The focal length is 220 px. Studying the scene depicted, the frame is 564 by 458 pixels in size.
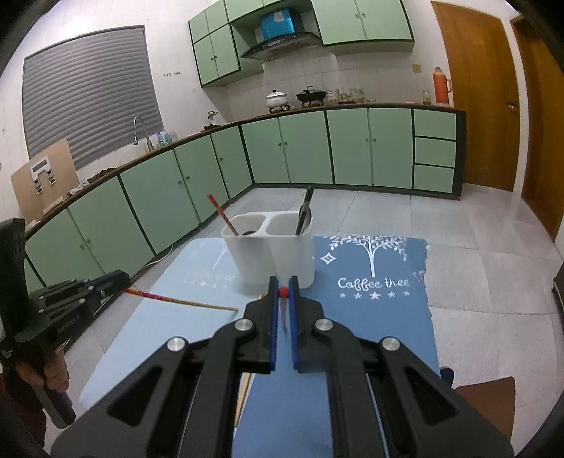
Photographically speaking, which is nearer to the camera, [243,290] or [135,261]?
[243,290]

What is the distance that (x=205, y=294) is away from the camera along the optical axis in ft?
1.353

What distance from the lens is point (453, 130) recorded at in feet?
3.776

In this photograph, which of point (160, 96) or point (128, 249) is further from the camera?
point (160, 96)

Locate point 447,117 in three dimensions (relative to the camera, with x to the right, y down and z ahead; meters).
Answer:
(1.259, -0.867, 1.122)

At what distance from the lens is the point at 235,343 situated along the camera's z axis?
0.220ft

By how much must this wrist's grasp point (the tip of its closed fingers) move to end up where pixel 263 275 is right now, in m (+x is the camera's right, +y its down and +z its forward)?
(-0.038, 0.048, 0.268)

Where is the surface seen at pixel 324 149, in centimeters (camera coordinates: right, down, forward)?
(37.2, -73.4, 183.0)

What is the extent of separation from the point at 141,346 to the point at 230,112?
2.981 meters

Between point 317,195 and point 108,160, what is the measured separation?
2.007 m

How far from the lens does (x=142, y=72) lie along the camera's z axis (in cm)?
141.5

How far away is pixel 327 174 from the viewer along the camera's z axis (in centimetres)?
196.0

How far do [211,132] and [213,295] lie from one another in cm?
180.8

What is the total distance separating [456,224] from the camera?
3.902ft

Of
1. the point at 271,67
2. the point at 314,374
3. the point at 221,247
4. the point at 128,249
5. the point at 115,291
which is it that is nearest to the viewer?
the point at 115,291

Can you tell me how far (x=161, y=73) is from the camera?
1601 millimetres

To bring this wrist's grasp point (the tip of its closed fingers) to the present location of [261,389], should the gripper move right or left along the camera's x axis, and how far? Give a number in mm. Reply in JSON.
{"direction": "left", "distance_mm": 31}

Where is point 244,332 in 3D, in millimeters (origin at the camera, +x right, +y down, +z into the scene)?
(-14, 37, 73)

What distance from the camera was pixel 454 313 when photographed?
27.23 inches

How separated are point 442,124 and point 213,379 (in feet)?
6.210

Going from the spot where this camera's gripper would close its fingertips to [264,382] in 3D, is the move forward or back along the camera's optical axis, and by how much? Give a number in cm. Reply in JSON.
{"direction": "forward", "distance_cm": 11.4}

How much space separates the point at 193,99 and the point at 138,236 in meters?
1.762

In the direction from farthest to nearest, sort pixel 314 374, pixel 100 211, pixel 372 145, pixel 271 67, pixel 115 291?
pixel 271 67 → pixel 372 145 → pixel 100 211 → pixel 314 374 → pixel 115 291

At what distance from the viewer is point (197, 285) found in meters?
0.440

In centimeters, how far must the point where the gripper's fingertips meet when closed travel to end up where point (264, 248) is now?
22.9

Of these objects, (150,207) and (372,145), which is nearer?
(150,207)

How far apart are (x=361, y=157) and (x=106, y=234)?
2074 millimetres
